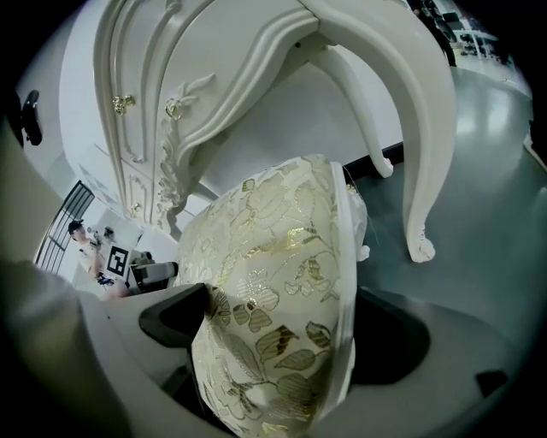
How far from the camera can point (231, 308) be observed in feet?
0.29
